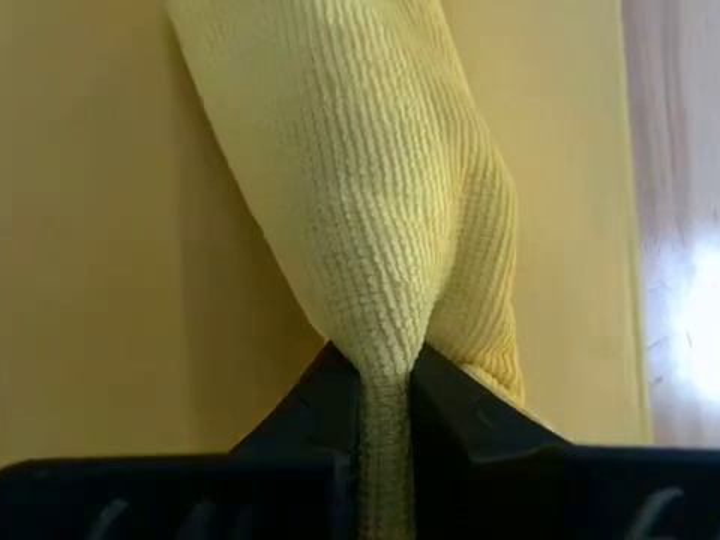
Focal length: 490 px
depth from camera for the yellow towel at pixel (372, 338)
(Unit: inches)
It's roughly 3.7 inches from the lens.
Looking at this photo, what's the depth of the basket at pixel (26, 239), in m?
Somewhere near 0.114 meters.
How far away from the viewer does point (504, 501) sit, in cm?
Roughly 4.8 centimeters from the viewpoint.
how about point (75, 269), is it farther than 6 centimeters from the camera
yep
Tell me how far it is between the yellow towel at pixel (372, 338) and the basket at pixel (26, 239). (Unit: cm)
It comes to 8.9 centimeters.
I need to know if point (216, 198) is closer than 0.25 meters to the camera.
yep
